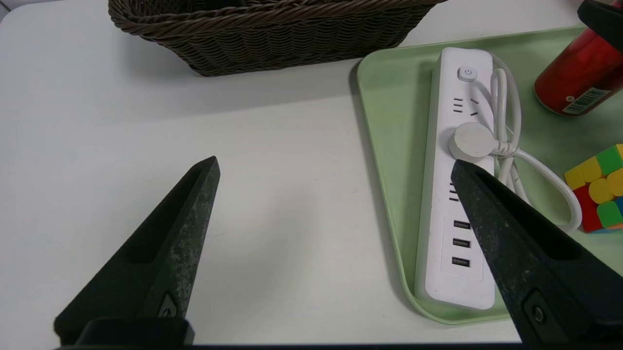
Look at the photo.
(1) How far from the camera would you say point (592, 193) is? Round it.
Solution: Its depth is about 25 cm.
(2) Could you estimate how far point (133, 310) is from the camera? Round it.
Solution: Estimated at 6 cm.
(3) Given 10 cm, is point (278, 210) nearer the camera than that? Answer yes or no.
Solution: No.
(4) dist point (133, 310) to point (592, 193)? Round it.
Solution: 32 cm
